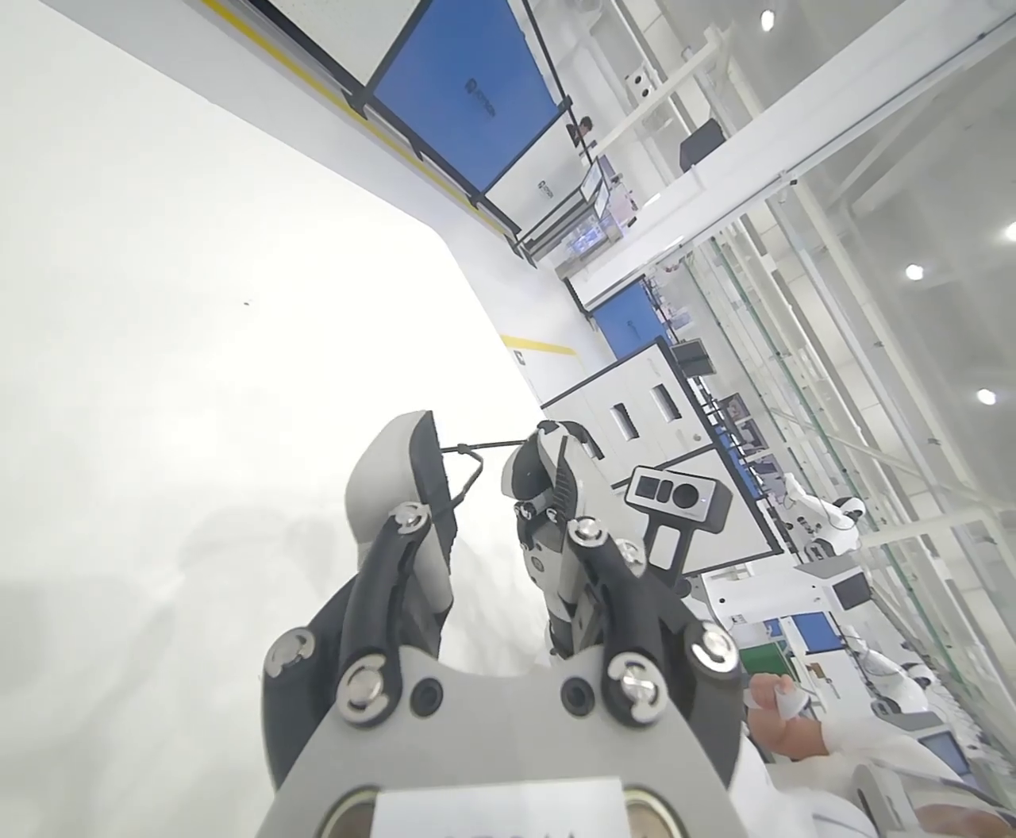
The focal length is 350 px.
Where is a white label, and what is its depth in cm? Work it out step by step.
Location: (562, 807)
Edge pixels: (375, 807), (624, 807)
Apparent size = 624 - 375 = 249 px
Actual size ~ 3.2 cm
Depth = focal length * actual size / apparent size = 350 * 3.2 / 249 = 4.5 cm
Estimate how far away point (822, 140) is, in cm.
220.2
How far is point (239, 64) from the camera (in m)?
1.45
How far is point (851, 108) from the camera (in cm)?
208.2
